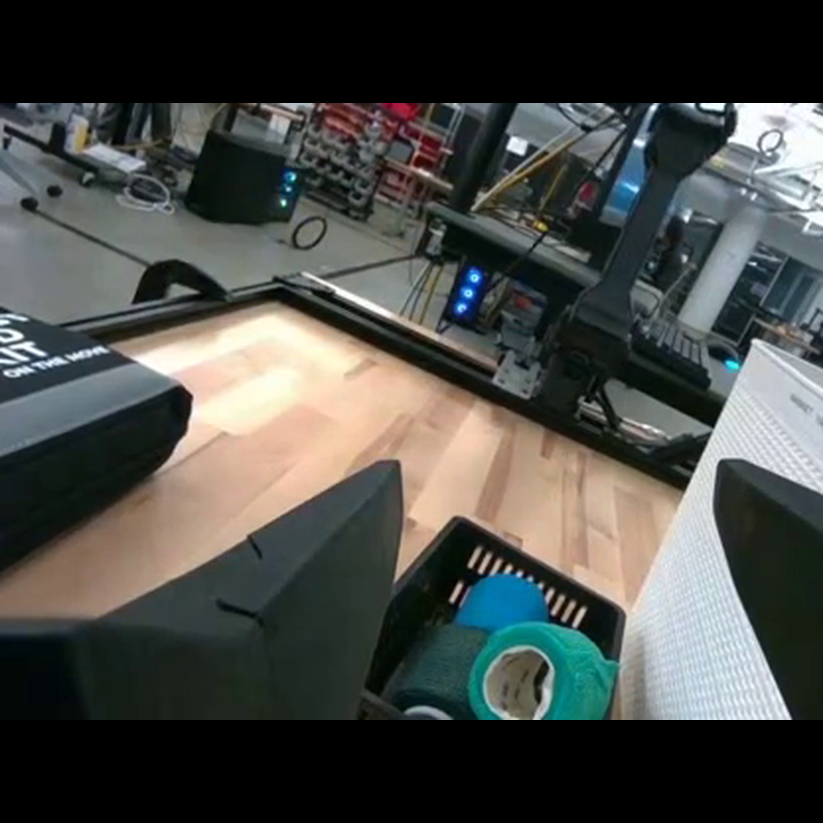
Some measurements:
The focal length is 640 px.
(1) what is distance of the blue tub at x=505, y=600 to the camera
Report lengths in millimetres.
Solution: 334
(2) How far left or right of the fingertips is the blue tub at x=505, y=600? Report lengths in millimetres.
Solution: left by 11
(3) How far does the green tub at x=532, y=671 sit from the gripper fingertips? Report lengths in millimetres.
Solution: 190
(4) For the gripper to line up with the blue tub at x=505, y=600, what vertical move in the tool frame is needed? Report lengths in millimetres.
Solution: down by 171
